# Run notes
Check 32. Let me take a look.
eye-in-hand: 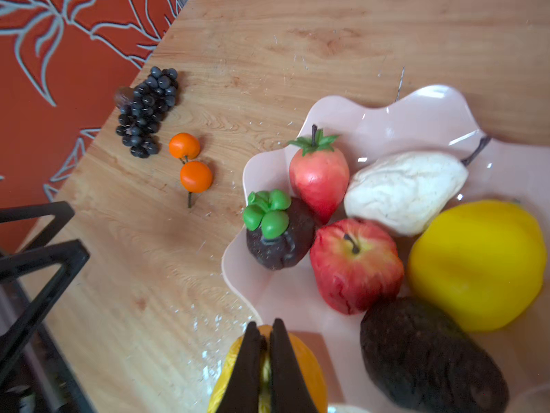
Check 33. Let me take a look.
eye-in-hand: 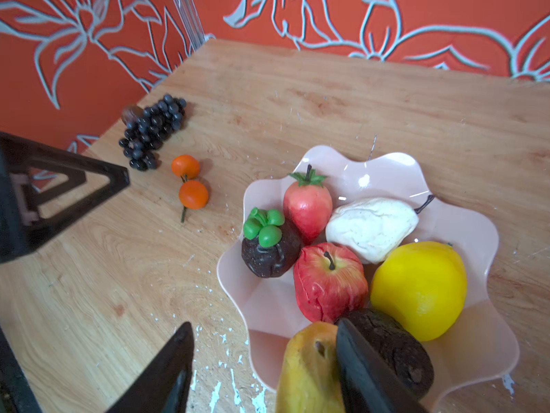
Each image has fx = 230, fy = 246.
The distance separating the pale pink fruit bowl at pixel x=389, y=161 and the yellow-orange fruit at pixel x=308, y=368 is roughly 24.1 centimeters.
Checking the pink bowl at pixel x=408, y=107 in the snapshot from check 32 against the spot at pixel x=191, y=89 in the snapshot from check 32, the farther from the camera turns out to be the spot at pixel x=191, y=89 in the snapshot from check 32.
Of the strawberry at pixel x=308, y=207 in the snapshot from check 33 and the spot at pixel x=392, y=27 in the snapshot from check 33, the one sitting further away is the spot at pixel x=392, y=27 in the snapshot from check 33.
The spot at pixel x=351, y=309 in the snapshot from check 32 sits 18.2 centimeters from the camera.
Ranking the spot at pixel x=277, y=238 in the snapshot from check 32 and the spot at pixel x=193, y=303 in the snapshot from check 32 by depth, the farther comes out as the spot at pixel x=193, y=303 in the snapshot from check 32.
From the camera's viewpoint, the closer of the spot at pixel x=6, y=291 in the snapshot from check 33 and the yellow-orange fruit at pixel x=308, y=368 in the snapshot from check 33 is the yellow-orange fruit at pixel x=308, y=368 in the snapshot from check 33.
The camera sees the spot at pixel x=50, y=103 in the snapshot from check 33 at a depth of 45.5 centimeters.
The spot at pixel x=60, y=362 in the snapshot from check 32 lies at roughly 32.8 centimeters from the camera.
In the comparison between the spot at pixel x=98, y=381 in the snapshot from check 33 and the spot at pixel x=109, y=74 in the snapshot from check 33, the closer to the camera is the spot at pixel x=98, y=381 in the snapshot from check 33.
